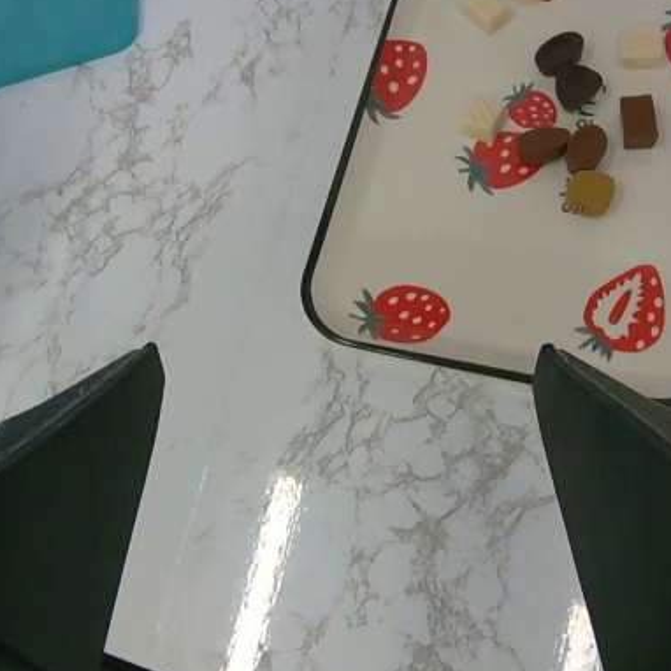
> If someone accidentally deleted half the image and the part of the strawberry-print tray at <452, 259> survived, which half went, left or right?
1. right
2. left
2.
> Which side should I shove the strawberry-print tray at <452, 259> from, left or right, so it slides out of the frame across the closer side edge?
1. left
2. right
1.
